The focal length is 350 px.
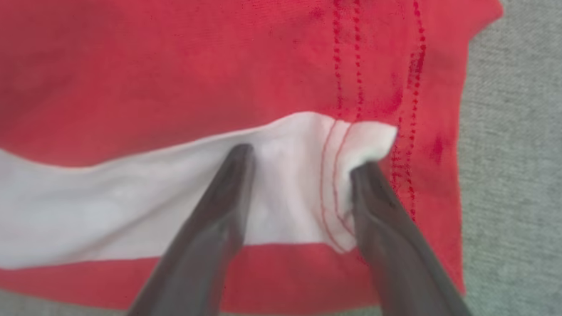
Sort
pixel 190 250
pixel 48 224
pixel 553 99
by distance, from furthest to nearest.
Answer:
pixel 48 224 > pixel 553 99 > pixel 190 250

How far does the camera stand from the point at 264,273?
10.5 centimetres

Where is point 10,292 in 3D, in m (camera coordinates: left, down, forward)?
(0.088, 0.044, 0.118)

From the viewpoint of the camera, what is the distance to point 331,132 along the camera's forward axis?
0.104 meters

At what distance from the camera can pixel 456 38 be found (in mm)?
99

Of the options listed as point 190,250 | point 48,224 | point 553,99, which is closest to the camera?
point 190,250

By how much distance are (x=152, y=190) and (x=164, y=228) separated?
0.49 inches

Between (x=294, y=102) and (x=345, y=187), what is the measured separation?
0.030 metres

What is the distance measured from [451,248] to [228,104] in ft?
0.249

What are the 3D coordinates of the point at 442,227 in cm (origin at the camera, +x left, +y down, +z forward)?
(-4.4, 1.9, 9.7)

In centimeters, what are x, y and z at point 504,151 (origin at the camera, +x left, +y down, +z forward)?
(-6.3, -0.2, 9.8)

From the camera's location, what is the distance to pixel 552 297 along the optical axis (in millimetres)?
92

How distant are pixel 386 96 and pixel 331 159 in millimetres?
24

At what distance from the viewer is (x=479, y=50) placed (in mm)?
102

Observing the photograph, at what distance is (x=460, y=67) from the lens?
3.92 inches

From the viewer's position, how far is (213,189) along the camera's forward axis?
93mm

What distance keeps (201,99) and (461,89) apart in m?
0.077

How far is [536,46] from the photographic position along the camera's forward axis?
0.099m

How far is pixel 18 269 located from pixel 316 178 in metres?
0.102

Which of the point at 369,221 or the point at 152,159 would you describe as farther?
the point at 152,159

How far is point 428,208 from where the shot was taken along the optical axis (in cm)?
9.8

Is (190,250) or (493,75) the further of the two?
(493,75)

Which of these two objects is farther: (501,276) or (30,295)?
(30,295)
